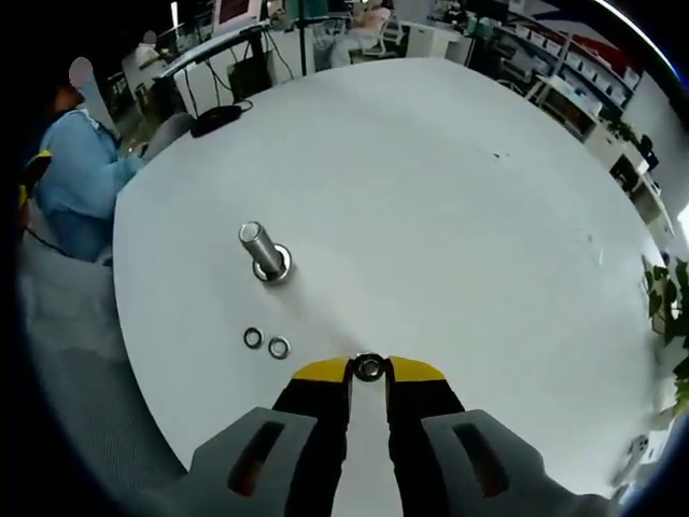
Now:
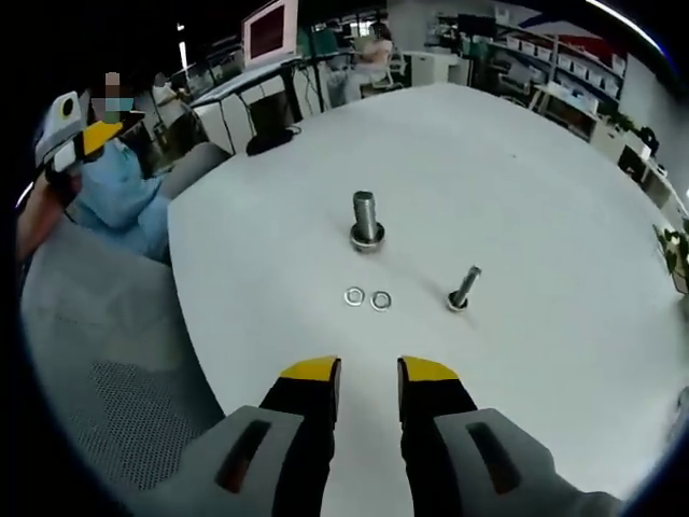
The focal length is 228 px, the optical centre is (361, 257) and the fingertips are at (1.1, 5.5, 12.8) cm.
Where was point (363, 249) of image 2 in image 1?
[267, 282]
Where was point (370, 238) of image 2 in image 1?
[274, 271]
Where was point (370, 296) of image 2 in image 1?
[268, 342]
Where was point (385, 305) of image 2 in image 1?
[282, 353]
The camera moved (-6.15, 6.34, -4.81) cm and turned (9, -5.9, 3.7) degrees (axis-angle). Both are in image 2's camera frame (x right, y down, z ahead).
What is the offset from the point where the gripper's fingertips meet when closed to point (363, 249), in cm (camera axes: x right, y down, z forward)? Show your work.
Same point in image 1: (267, 282)
Lens distortion: small
With the camera's turn undone = (267, 282) rotated by (-9, 5.9, -3.7) degrees = (294, 323)
Shift in y = 323 − 249 = 74 px
Pixels from centre = 323 − 257 = 66 px
Depth = (focal length × move down − pixels from centre × move ahead) / shift = (228 × 6.34 − 66 × (-4.81)) / 74 = (1445.52 − (-317.46)) / 74 = 1762.98 / 74 = 23.8 cm
Right of the camera = (x − centre x) × depth / focal length = (363 − 361) × 23.8 / 228 = 0.2 cm
Down from the camera = (y − centre y) × depth / focal length = (249 − 257) × 23.8 / 228 = -0.8 cm
From the fingertips = (right, down, depth) − fingertips = (0.2, -0.8, 23.8) − (1.1, 5.5, 12.8) = (-0.9, -6.3, 11.0) cm
Between the fingers? no
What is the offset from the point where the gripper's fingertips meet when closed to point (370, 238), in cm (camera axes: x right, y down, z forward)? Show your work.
Same point in image 1: (274, 271)
Lens distortion: small
With the camera's turn undone = (274, 271) rotated by (-9, 5.9, -3.7) degrees = (300, 311)
Shift in y = 311 − 238 = 73 px
Pixels from centre = 311 − 257 = 54 px
Depth = (focal length × move down − pixels from centre × move ahead) / shift = (228 × 6.34 − 54 × (-4.81)) / 73 = (1445.52 − (-259.74)) / 73 = 1705.26 / 73 = 23.4 cm
Right of the camera = (x − centre x) × depth / focal length = (370 − 361) × 23.4 / 228 = 0.9 cm
Down from the camera = (y − centre y) × depth / focal length = (238 − 257) × 23.4 / 228 = -1.9 cm
From the fingertips = (right, down, depth) − fingertips = (0.9, -1.9, 23.4) − (1.1, 5.5, 12.8) = (-0.2, -7.4, 10.6) cm
Between the fingers? no
